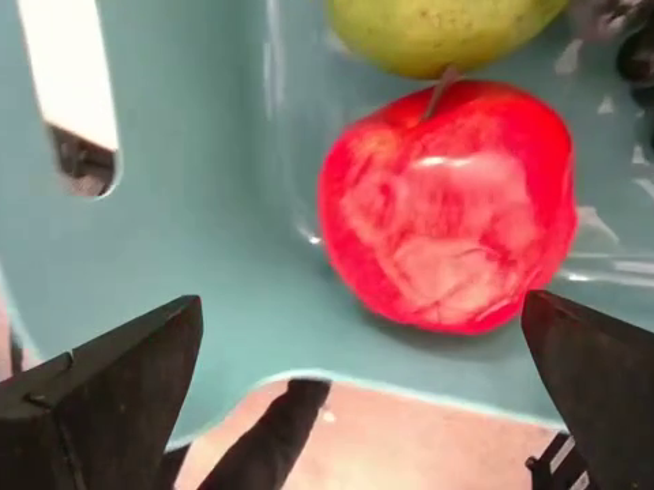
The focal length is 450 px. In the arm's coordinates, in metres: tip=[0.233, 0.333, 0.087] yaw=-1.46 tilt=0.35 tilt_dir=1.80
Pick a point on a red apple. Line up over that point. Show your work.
Red apple: pixel (446, 204)
Going straight down, the gripper lands at: (396, 271)
Gap right in the image ≈ 0.013 m
Gap up in the image ≈ 0.023 m
Image right, in the arm's axes = (cos(yaw), sin(yaw)) = (cos(-1.46), sin(-1.46)) = (0.111, -0.994)
Image up, in the arm's axes = (-sin(yaw), cos(yaw)) = (0.994, 0.111)
Move = gap right * image right + gap up * image up = 0.013 * (0.111, -0.994) + 0.023 * (0.994, 0.111) = (0.024, -0.010) m
Goal = tip + move = (0.233, 0.333) + (0.024, -0.010) = (0.257, 0.323) m
Distance to move = sqrt(0.024^2 + (-0.010)^2) = 0.026 m
Lined up to begin with (within 0.02 m)? 0.026 >= 0.02, so no
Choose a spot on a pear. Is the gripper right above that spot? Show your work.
Pear: pixel (443, 29)
Going straight down, the gripper lands at: (396, 271)
Gap right in the image ≈ 0.007 m
Gap up in the image ≈ 0.066 m
Image right, in the arm's axes = (cos(yaw), sin(yaw)) = (cos(-1.46), sin(-1.46)) = (0.111, -0.994)
Image up, in the arm's axes = (-sin(yaw), cos(yaw)) = (0.994, 0.111)
Move = gap right * image right + gap up * image up = 0.007 * (0.111, -0.994) + 0.066 * (0.994, 0.111) = (0.066, 0.000) m
Goal = tip + move = (0.233, 0.333) + (0.066, 0.000) = (0.299, 0.333) m
Distance to move = sqrt(0.066^2 + 0.000^2) = 0.066 m
Lined up (within 0.02 m)? 0.066 >= 0.02, so no
